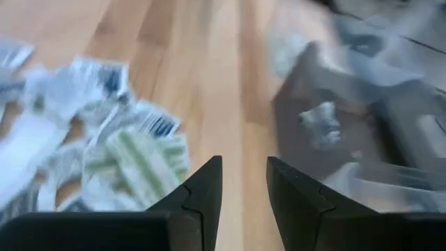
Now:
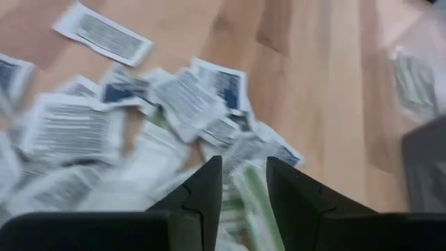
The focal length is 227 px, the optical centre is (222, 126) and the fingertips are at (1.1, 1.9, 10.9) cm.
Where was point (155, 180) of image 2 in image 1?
[38, 156]
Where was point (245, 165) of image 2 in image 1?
[120, 131]
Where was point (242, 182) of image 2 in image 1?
[117, 145]
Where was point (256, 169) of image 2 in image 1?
[130, 133]
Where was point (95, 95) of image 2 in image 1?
out of view
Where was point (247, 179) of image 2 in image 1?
[121, 142]
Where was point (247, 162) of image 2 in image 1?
[121, 129]
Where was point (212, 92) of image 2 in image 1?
[93, 80]
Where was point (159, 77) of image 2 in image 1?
[40, 73]
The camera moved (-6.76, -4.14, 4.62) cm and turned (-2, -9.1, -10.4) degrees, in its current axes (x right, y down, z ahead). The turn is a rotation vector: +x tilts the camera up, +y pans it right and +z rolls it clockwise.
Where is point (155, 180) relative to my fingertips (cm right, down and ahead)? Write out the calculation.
Match in image 1: (38, 156)
Lens distortion: small
With the camera's turn undone = (38, 156) rotated by (2, 9.1, 10.4) degrees = (90, 118)
Disparity in x = 90 - 155 = -65 px
Pixels from centre = 90 - 222 = -132 px
Depth = (focal length * move right - pixels from centre * move ahead) / disparity = (227 * (-6.76) - (-132) * 4.62) / (-65) = (-1534.52 - (-609.84)) / (-65) = -924.68 / (-65) = 14.2 cm
Right of the camera = (x - centre x) * depth / focal length = (155 - 222) * 14.2 / 227 = -4.2 cm
Down from the camera = (y - centre y) * depth / focal length = (180 - 126) * 14.2 / 227 = 3.4 cm
From the fingertips = (right, down, depth) - fingertips = (-4.2, 3.4, 14.2) - (1.1, 1.9, 10.9) = (-5.3, 1.5, 3.3) cm
Would the fingertips close on that exact spot? no
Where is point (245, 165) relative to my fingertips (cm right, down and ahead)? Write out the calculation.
Match in image 1: (120, 131)
Lens distortion: small
With the camera's turn undone = (120, 131) rotated by (2, 9.1, 10.4) degrees = (162, 109)
Disparity in x = 162 - 245 = -83 px
Pixels from centre = 162 - 222 = -60 px
Depth = (focal length * move right - pixels from centre * move ahead) / disparity = (227 * (-6.76) - (-60) * 4.62) / (-83) = (-1534.52 - (-277.2)) / (-83) = -1257.32 / (-83) = 15.1 cm
Right of the camera = (x - centre x) * depth / focal length = (245 - 222) * 15.1 / 227 = 1.5 cm
Down from the camera = (y - centre y) * depth / focal length = (165 - 126) * 15.1 / 227 = 2.6 cm
From the fingertips = (right, down, depth) - fingertips = (1.5, 2.6, 15.1) - (1.1, 1.9, 10.9) = (0.4, 0.7, 4.2) cm
Would the fingertips close on that exact spot? no
